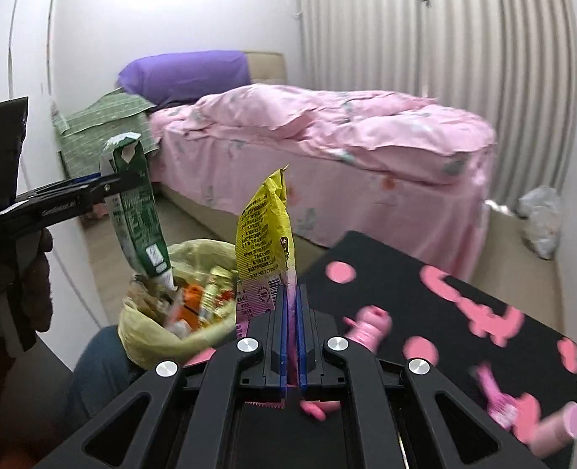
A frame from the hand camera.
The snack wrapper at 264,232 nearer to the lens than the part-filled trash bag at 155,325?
yes
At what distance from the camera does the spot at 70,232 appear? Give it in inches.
34.1
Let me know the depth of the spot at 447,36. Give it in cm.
134.9
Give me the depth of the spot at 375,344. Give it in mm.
262
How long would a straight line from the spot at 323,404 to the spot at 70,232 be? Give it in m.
1.213
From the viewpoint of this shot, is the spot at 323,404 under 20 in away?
yes
